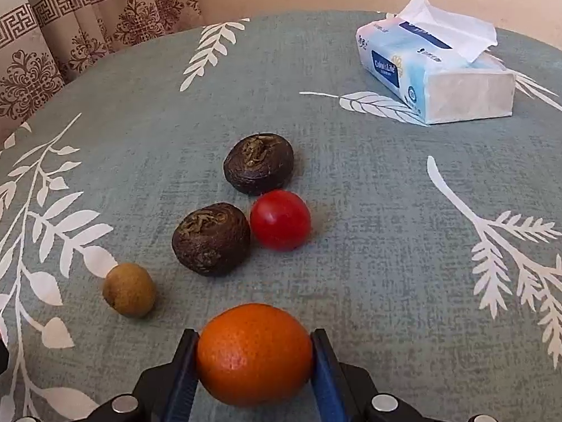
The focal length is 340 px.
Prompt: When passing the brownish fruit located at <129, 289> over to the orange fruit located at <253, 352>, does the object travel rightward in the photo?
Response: yes

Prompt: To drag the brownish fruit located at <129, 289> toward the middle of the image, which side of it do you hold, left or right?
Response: right

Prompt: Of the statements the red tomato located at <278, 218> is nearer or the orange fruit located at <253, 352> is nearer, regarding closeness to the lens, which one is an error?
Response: the red tomato is nearer

